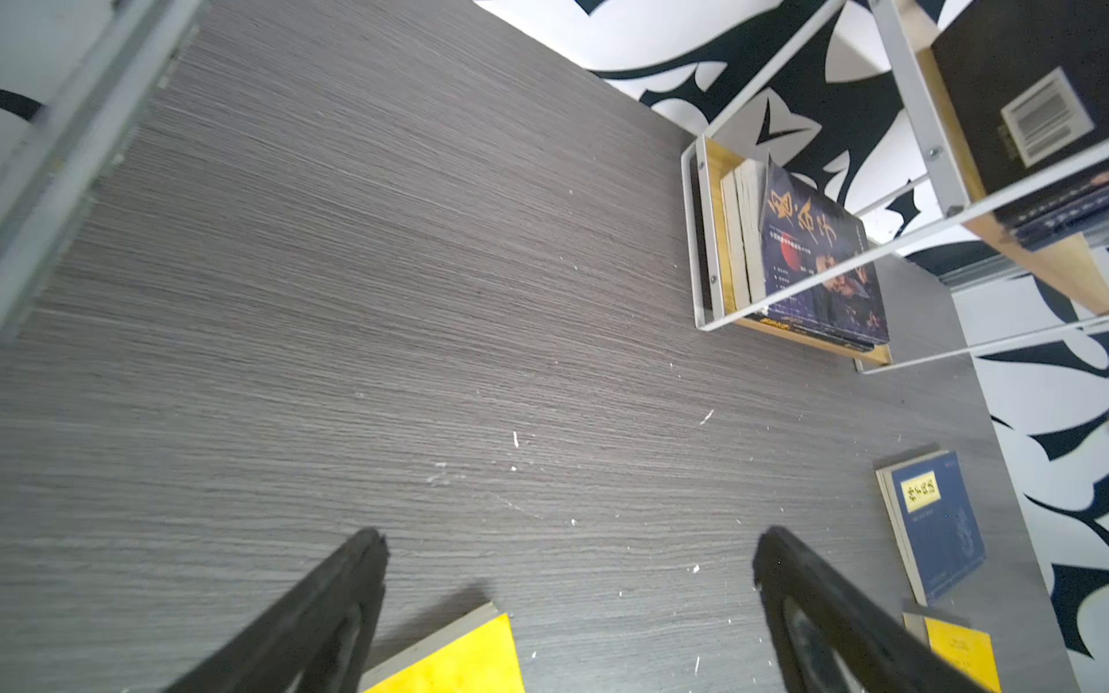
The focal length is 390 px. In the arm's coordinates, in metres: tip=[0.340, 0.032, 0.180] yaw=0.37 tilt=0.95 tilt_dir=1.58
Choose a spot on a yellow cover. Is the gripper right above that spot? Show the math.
Yellow cover: pixel (475, 665)
Where the gripper would land: (441, 527)
Offset right in the image ≈ 0.021 m
Offset up in the image ≈ -0.061 m
Image right, in the arm's axes = (cos(yaw), sin(yaw)) = (cos(0.37), sin(0.37)) = (0.932, 0.362)
Image up, in the arm's axes = (-sin(yaw), cos(yaw)) = (-0.362, 0.932)
Move = offset right × image right + offset up × image up = 0.021 × (0.932, 0.362) + (-0.061) × (-0.362, 0.932) = (0.042, -0.049) m
New position = tip + move = (0.340, 0.032) + (0.042, -0.049) = (0.382, -0.017) m
Distance to move = √(0.042² + (-0.049)²) = 0.065 m
Lined up (within 0.02 m)? 0.065 ≥ 0.02, so no
